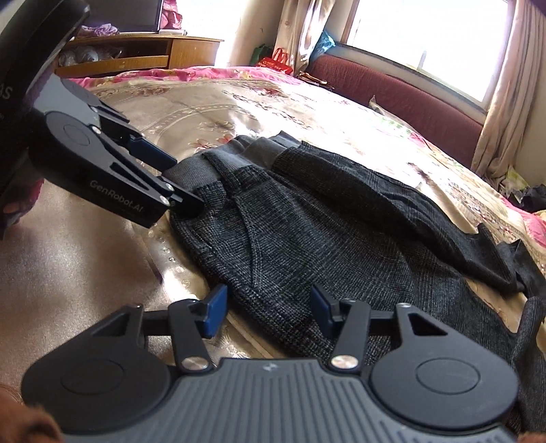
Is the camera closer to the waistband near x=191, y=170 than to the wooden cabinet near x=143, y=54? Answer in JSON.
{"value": true}
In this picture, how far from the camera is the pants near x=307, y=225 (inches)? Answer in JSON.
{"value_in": 9.1}
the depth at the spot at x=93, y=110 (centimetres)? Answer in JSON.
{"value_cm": 13.7}
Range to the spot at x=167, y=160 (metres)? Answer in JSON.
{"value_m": 0.211}
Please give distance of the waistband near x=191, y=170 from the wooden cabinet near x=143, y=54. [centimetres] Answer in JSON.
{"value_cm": 134.3}
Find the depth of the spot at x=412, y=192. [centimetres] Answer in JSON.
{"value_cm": 36.9}
